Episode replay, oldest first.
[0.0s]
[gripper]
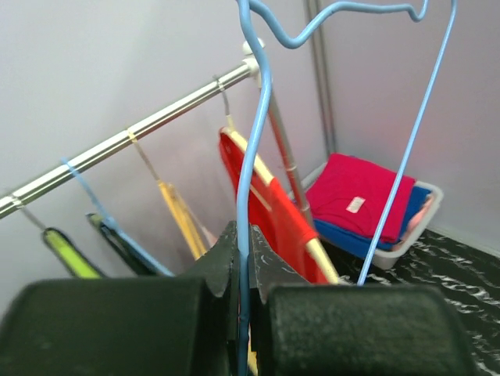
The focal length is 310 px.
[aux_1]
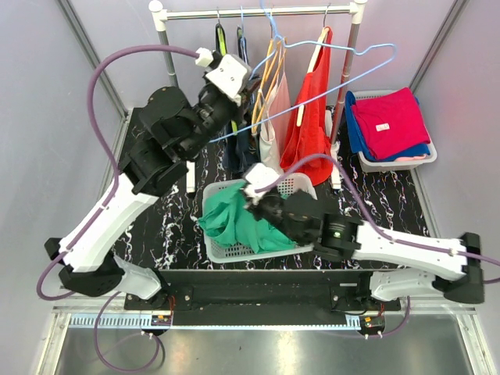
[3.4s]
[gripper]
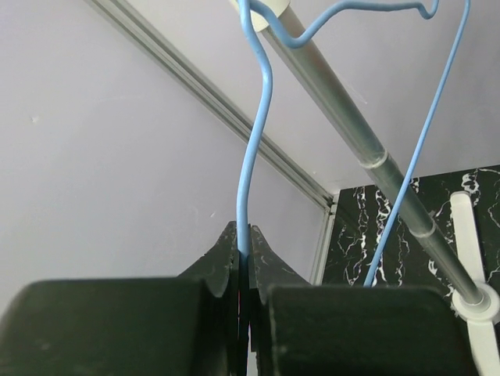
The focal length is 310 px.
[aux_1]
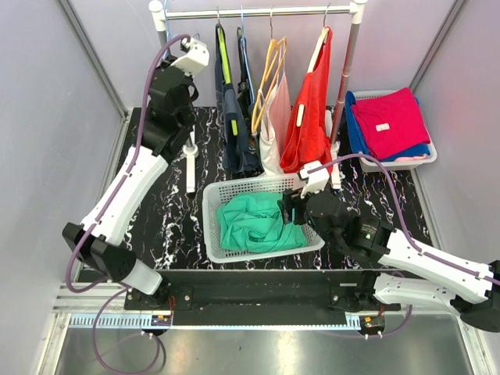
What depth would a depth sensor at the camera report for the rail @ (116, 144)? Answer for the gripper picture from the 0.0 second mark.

Roughly 33.1cm.

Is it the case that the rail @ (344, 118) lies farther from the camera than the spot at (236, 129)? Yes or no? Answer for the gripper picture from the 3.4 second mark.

No.

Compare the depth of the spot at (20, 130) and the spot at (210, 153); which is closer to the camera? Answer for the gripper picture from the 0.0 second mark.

The spot at (20, 130).

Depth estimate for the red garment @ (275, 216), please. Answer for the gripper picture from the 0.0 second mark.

Roughly 37.0cm.

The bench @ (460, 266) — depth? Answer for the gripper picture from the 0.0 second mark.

Roughly 68.0cm.

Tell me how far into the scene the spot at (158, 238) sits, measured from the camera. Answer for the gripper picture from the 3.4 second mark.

Roughly 48.9cm.

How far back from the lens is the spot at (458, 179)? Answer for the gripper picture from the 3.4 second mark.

Roughly 56.5cm.

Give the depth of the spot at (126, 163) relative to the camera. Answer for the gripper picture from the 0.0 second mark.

Roughly 59.1cm.

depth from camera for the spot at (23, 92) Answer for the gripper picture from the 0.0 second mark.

Roughly 46.2cm.

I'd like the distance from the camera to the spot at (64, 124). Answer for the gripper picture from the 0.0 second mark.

Roughly 50.9cm.

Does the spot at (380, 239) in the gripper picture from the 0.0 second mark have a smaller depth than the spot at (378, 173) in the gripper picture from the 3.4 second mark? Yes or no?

No.

